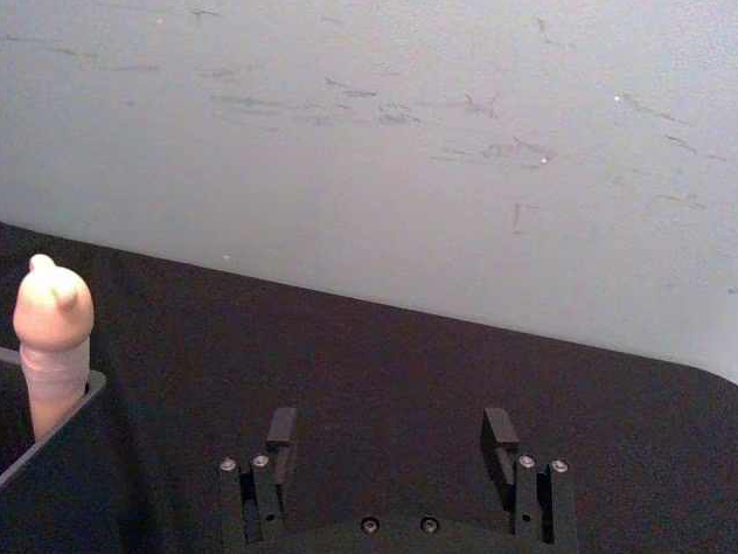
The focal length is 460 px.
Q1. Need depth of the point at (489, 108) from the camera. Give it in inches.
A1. 13.4 inches.

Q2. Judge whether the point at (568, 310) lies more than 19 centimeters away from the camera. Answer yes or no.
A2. Yes.

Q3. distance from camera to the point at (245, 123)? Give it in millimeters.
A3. 379 millimeters.

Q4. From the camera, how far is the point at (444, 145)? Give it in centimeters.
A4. 35.9 centimeters.

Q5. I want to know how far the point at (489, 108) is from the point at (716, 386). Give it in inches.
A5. 11.5 inches.

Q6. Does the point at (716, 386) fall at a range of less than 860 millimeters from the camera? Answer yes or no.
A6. Yes.

